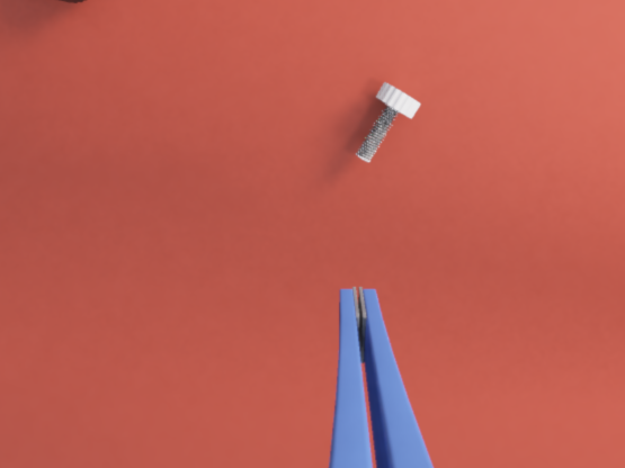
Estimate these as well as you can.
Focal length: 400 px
**Question:** Hey, which is nearer the camera, the bolt at <393, 106> or point <51, 410>?
**Answer:** bolt at <393, 106>

**Question:** Point <394, 138> or point <208, 331>: which one is nearer the camera?
**Answer:** point <394, 138>

**Question:** What distance is point <342, 143> from the camera at? (Unit: cm) Just the number.
**Answer:** 19.8

